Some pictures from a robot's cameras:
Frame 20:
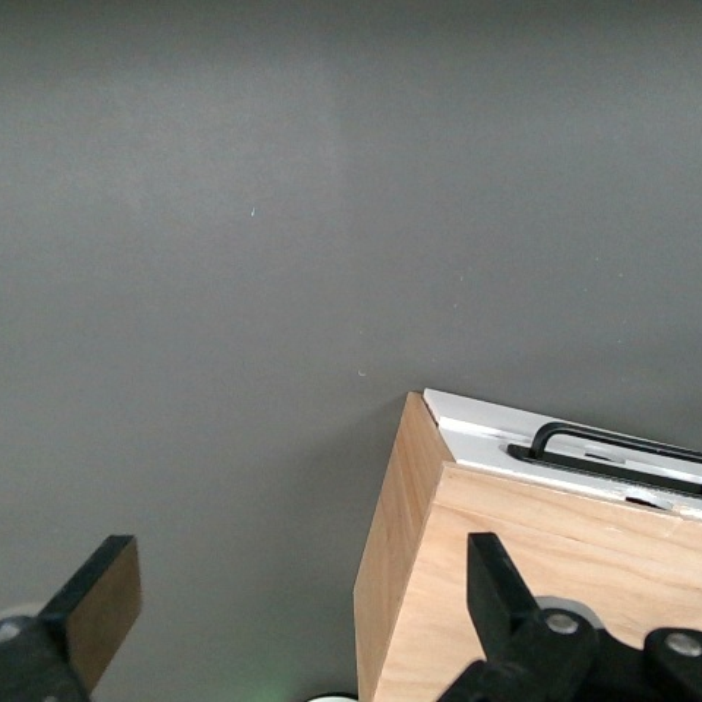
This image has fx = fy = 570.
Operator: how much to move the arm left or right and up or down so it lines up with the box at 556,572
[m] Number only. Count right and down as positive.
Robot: 0.178, 0.129
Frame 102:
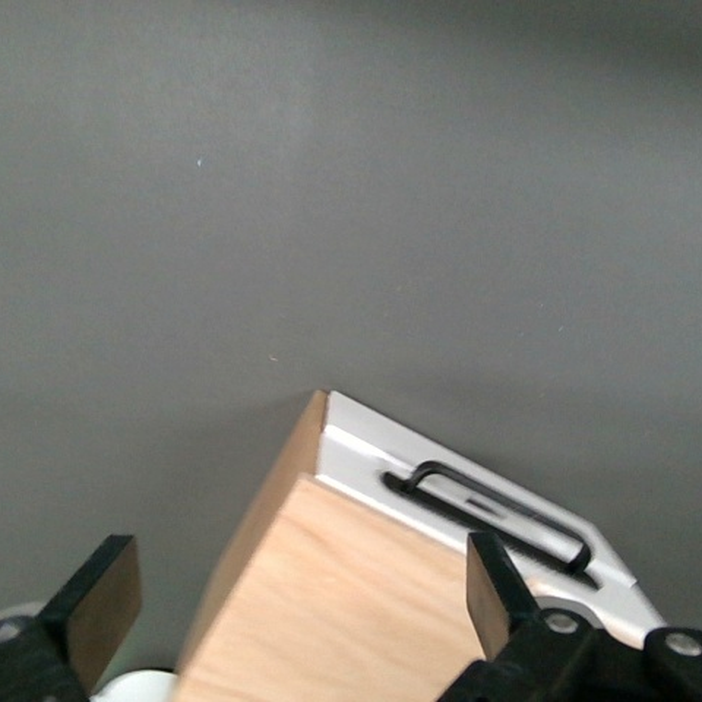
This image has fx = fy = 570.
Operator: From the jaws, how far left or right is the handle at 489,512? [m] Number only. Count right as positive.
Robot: 0.134
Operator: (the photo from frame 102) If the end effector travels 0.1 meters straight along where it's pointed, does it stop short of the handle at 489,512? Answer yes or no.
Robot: yes
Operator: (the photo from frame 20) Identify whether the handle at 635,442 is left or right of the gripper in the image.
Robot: right
